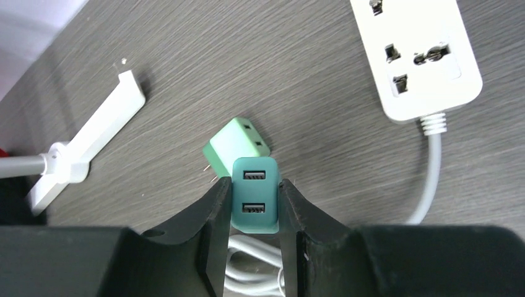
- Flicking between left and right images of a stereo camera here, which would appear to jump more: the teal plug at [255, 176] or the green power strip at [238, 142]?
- the teal plug
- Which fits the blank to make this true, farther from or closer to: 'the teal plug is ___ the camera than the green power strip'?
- closer to
